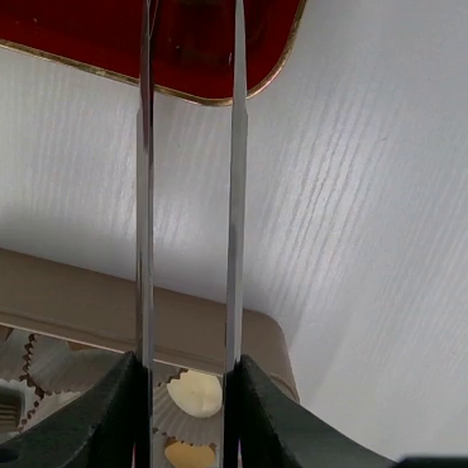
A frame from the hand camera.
the red tray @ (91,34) left/right of gripper ... Left.
fingers to the red tray forward along the approach axis ... 12.8 cm.
